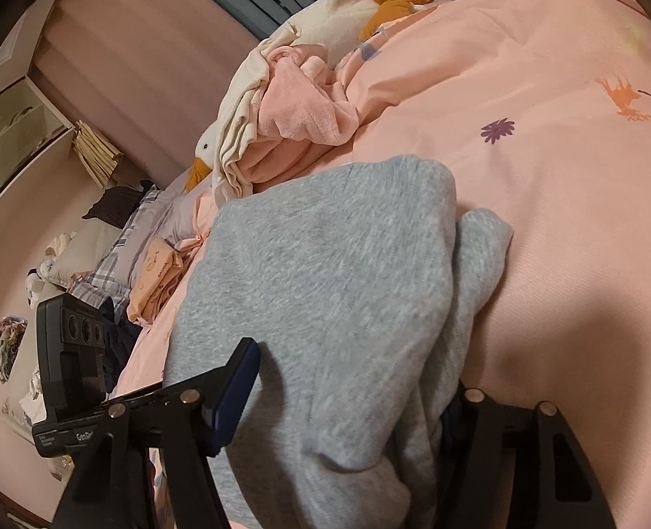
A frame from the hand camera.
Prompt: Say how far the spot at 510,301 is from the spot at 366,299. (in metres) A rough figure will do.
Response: ~0.06 m

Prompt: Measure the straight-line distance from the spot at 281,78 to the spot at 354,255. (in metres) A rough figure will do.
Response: ~0.26 m

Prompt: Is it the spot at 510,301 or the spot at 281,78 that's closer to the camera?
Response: the spot at 510,301

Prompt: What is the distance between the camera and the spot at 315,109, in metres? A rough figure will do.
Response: ~0.25 m

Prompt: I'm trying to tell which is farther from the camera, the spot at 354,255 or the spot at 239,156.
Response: the spot at 239,156

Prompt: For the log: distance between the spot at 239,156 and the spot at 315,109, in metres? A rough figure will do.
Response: ~0.11 m

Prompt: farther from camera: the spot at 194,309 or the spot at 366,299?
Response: the spot at 194,309

